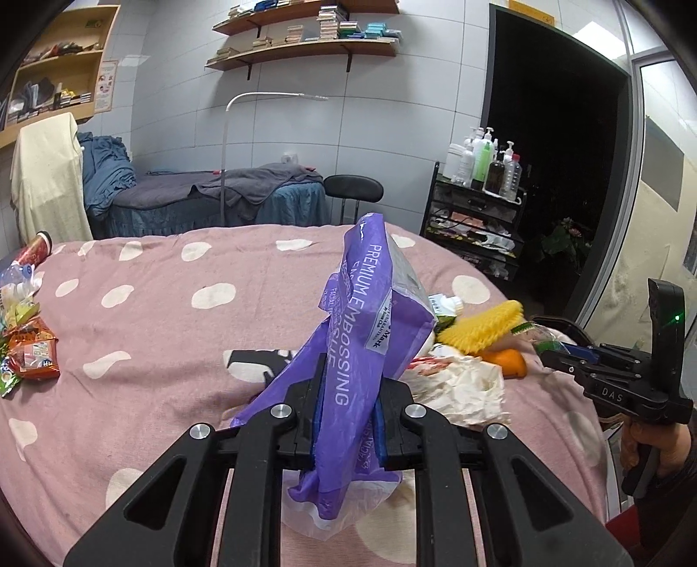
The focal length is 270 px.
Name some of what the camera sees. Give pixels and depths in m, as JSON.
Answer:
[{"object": "pink spotted bedcover", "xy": [174, 349], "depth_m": 0.254}, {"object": "purple tissue bag", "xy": [370, 314], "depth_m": 0.092}]

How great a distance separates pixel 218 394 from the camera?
18.7 centimetres

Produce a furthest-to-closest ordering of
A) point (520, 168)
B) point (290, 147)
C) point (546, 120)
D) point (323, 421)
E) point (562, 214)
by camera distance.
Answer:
point (562, 214) > point (546, 120) > point (290, 147) > point (520, 168) > point (323, 421)

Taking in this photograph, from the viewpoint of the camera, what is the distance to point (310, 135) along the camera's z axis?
1335mm

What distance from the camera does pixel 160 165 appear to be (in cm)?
173.1

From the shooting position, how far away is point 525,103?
1433 mm

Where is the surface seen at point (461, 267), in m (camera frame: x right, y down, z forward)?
(0.200, -0.045, 0.448)

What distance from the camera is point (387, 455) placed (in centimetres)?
6.4

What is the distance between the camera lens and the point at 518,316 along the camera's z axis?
26.1cm

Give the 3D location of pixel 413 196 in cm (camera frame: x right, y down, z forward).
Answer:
(33.8, -51.2, 133.7)

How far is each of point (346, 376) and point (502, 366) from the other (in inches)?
8.74

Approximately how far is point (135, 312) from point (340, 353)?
37.3 cm

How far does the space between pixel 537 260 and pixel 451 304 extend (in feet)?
6.850

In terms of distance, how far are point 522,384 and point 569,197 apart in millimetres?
2943

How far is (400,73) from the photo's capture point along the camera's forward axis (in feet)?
3.361

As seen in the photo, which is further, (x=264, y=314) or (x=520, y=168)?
(x=520, y=168)

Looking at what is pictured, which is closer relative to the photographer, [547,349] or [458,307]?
[547,349]

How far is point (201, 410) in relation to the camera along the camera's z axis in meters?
0.178
